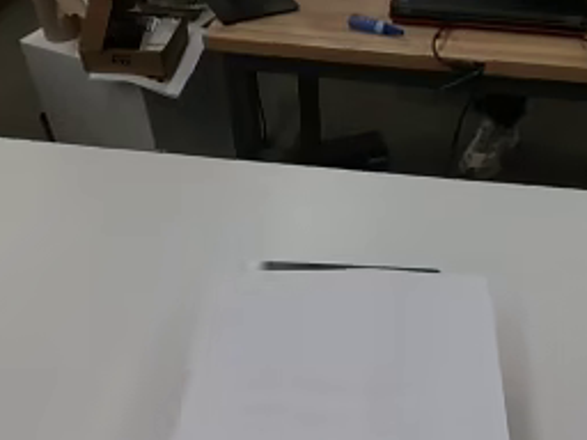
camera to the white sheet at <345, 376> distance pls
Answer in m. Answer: 0.482 meters
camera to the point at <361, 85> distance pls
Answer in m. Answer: 2.540 meters
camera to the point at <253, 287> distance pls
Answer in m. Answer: 0.550 meters
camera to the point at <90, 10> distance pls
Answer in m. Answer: 1.563 meters
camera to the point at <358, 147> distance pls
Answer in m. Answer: 2.169 meters
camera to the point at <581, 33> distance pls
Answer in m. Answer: 1.248 meters
